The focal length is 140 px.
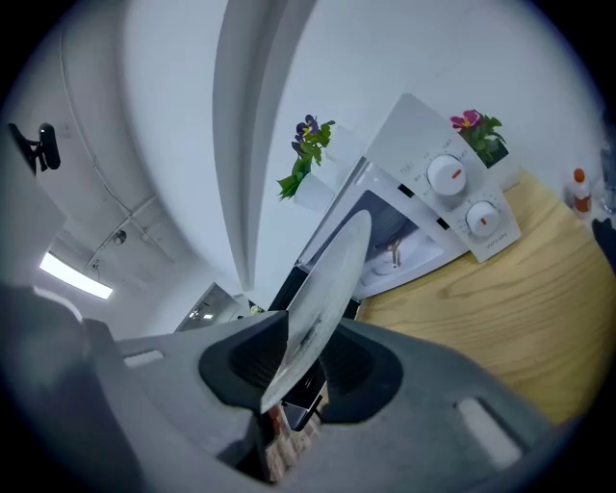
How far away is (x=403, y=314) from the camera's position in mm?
268

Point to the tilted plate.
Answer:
[327,278]

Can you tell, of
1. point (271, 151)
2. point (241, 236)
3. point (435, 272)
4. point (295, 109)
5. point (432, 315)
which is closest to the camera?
point (432, 315)

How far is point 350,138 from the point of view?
0.850ft

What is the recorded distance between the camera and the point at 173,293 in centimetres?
227.5

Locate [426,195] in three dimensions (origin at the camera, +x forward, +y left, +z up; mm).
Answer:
(142, -147, 59)

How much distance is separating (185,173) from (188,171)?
58 millimetres

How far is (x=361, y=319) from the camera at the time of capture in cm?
38.3

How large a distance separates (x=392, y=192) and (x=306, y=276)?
311mm

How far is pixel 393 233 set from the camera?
0.397 metres

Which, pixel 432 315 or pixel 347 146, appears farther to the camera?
pixel 347 146

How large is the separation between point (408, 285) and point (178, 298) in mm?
3554

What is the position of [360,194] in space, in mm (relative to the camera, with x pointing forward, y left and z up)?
(203, -82, 75)

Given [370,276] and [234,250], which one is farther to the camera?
[234,250]

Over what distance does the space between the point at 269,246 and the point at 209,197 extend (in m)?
0.558

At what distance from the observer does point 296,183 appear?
387 mm

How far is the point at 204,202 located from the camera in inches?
30.40

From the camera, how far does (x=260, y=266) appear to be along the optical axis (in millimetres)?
1521
